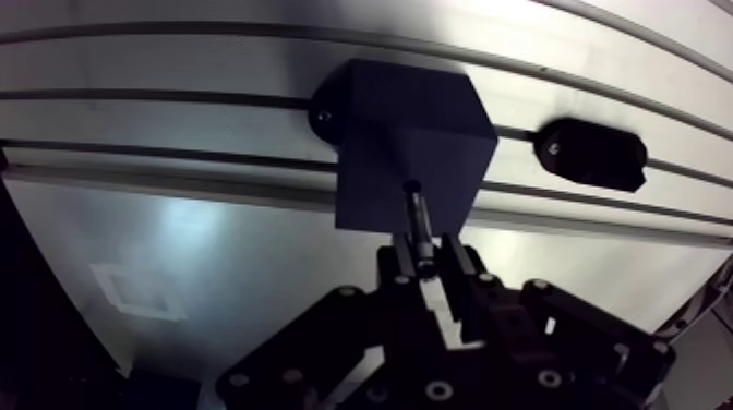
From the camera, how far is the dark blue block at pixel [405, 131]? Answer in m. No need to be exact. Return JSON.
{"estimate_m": 0.20}

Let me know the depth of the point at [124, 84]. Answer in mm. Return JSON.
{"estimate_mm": 245}

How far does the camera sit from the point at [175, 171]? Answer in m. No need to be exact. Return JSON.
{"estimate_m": 0.30}

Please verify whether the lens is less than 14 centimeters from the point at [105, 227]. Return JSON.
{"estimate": false}

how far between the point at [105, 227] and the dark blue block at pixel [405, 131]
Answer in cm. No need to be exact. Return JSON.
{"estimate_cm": 29}

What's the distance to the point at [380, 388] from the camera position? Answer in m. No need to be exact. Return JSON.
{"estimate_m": 0.09}

